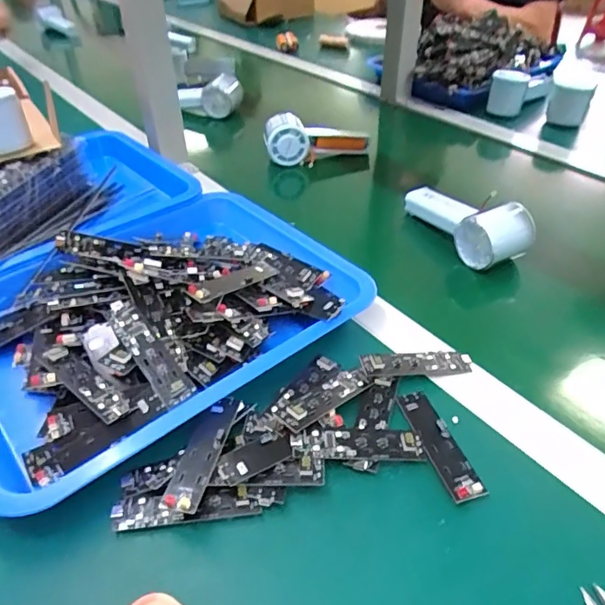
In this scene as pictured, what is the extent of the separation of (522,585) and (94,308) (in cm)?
34.6

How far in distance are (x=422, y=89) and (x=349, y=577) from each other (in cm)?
80.7

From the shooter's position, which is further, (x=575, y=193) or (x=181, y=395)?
(x=575, y=193)

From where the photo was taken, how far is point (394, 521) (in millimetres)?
326

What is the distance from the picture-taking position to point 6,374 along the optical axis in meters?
0.42

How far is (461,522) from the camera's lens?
32.2cm

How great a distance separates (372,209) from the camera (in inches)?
40.33

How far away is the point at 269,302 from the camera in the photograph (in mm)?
424

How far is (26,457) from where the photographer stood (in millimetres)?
343

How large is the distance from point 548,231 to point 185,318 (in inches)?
31.41

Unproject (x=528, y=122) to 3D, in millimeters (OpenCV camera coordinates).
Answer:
(376, -300, 851)

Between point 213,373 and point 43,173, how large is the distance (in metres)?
0.34

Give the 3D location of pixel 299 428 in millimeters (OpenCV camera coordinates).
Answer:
(-2, 86, 350)

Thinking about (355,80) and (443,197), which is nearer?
(443,197)

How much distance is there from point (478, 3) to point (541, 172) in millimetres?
627

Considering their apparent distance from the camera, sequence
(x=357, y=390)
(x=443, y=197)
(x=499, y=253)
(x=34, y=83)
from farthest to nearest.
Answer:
(x=34, y=83), (x=443, y=197), (x=499, y=253), (x=357, y=390)

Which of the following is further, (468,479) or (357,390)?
(357,390)

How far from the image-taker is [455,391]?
15.81 inches

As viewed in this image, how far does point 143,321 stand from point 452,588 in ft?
0.89

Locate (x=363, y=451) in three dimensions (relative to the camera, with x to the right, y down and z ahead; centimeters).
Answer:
(4.2, 10.2, 34.9)

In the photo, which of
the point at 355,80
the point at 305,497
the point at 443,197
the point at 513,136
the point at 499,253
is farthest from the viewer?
the point at 355,80

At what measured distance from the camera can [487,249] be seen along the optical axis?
506mm

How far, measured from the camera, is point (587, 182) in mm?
909
